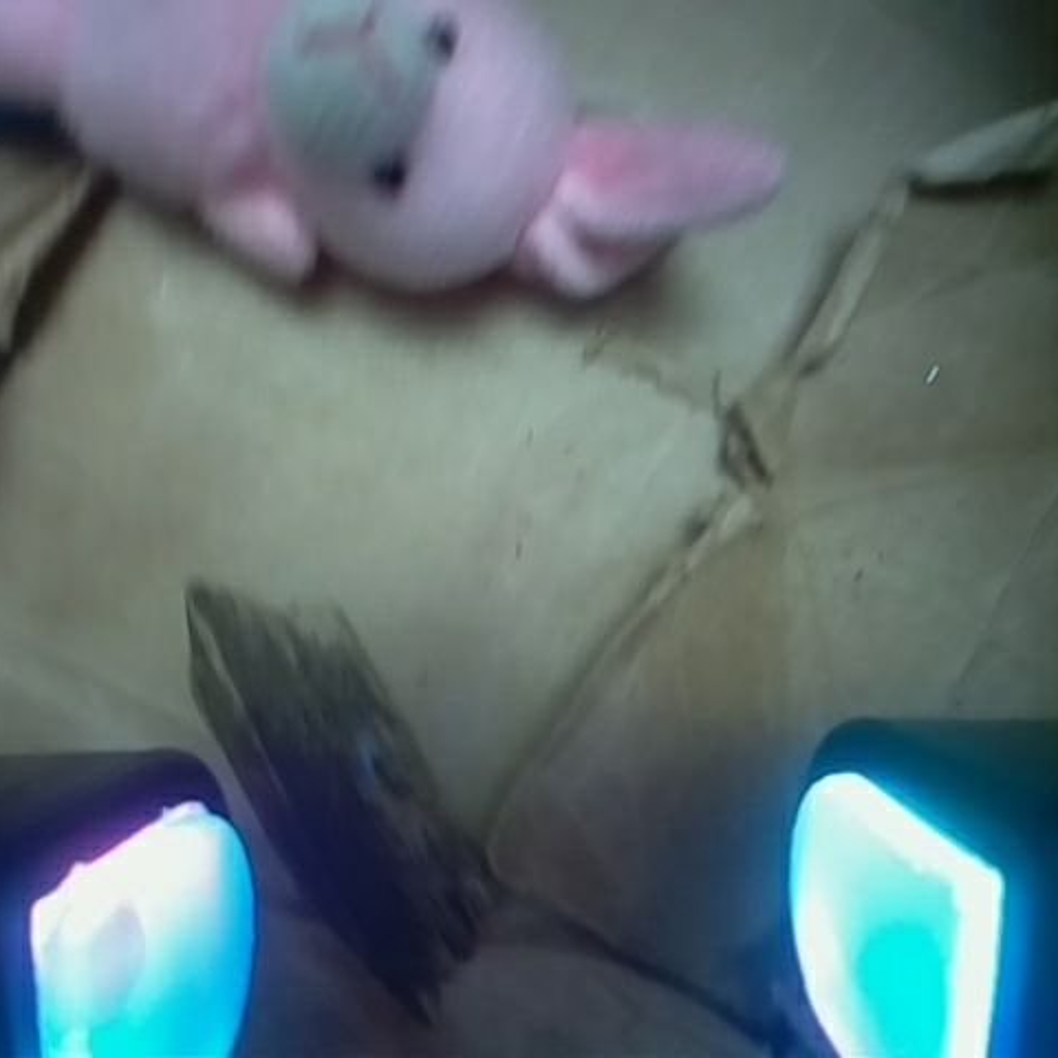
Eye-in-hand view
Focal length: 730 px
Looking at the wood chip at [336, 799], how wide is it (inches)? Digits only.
1.1
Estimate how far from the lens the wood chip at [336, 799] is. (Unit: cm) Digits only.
11.3
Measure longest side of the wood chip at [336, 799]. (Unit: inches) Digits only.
2.8
